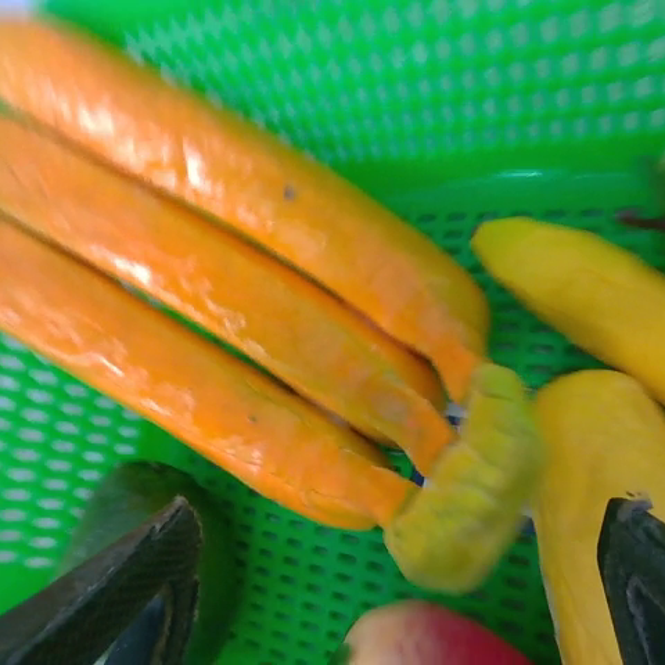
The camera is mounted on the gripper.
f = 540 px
### If you read the photo like a line of Hebrew text, does the green basket near (470, 111) come before or after the middle?
A: before B: after
A

### For someone facing the lens head-on, which arm, left or right, would have to reach across their body to touch the green basket near (470, 111)?
A: left B: right
B

